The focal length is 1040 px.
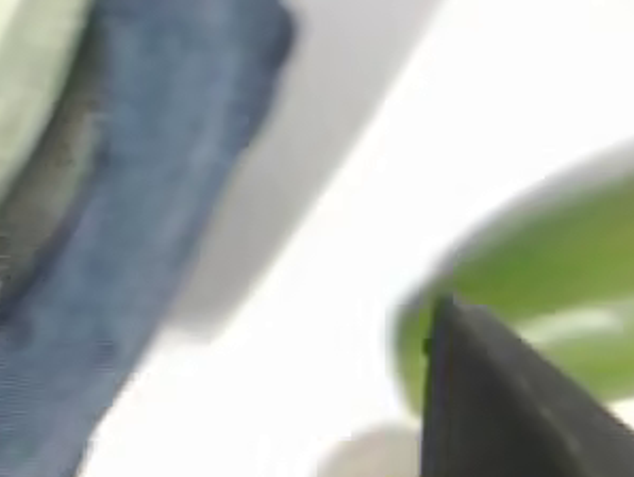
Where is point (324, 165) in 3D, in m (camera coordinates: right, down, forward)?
(0.002, -0.021, 0.307)

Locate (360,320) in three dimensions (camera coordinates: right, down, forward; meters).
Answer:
(0.012, 0.024, 0.308)

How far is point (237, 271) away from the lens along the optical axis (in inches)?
13.36

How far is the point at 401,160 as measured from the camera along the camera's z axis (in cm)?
28.8

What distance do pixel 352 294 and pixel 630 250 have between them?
0.088m

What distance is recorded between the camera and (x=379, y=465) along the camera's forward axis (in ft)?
1.021

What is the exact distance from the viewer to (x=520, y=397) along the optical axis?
9.9 centimetres

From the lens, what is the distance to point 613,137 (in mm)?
251

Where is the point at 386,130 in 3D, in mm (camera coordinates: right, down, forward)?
(19, -30, 289)

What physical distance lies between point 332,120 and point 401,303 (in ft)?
0.181

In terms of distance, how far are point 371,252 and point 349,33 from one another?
0.204ft

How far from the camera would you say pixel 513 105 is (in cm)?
26.4

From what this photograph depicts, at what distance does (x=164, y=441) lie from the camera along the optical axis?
0.375 meters

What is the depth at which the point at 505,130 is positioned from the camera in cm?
26.7

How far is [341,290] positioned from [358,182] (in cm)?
3.4

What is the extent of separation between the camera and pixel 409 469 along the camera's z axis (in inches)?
11.98
